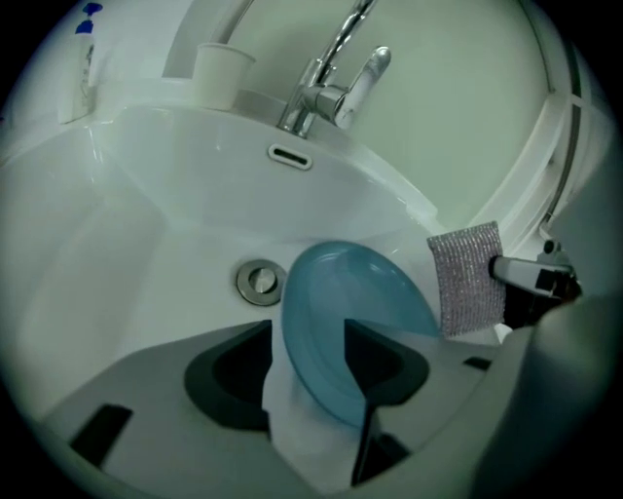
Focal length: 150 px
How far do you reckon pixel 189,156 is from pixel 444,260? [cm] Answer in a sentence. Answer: I'd say 29.6 cm.
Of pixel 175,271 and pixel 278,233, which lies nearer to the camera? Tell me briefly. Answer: pixel 175,271
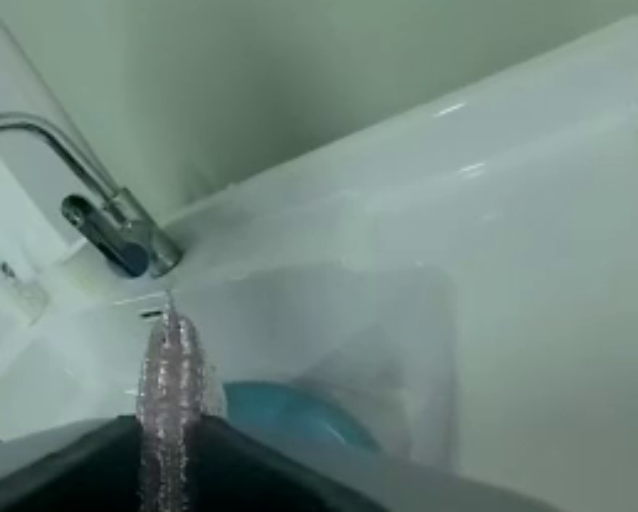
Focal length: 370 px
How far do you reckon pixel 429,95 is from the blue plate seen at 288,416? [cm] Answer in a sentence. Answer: I'd say 36.4 cm.
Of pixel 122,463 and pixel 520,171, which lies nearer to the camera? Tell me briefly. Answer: pixel 122,463
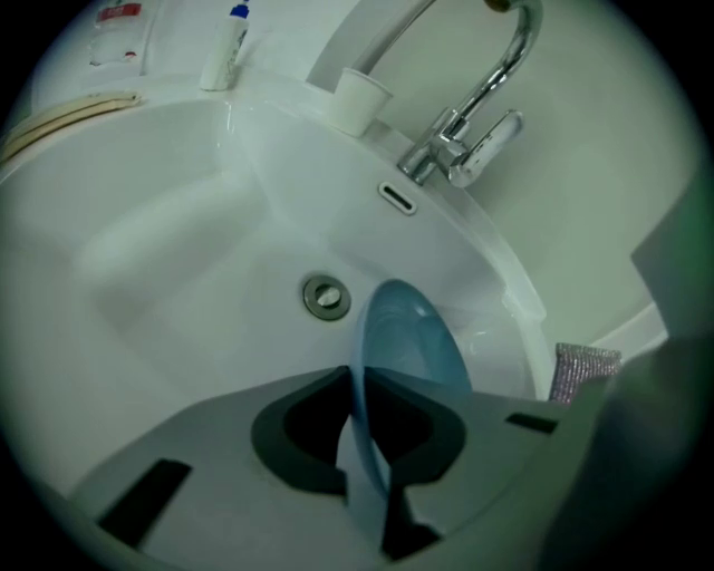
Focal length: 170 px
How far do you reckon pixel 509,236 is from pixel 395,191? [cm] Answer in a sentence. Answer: I'd say 38.3 cm.
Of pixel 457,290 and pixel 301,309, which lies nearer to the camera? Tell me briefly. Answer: pixel 301,309
